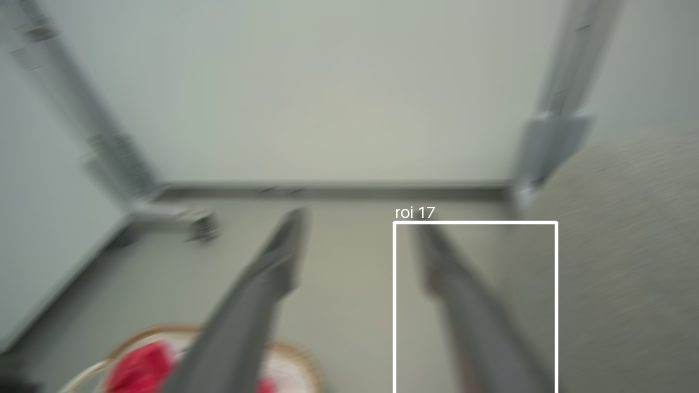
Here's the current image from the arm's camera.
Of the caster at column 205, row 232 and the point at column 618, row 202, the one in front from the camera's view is the point at column 618, row 202.
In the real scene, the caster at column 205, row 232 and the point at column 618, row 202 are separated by 73 cm, point to point.
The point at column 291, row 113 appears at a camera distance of 56 cm.
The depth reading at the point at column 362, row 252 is 58 cm.
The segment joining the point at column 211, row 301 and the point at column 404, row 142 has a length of 52 cm.
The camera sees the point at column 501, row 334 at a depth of 6 cm.
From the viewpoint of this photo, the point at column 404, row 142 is 57 cm away.
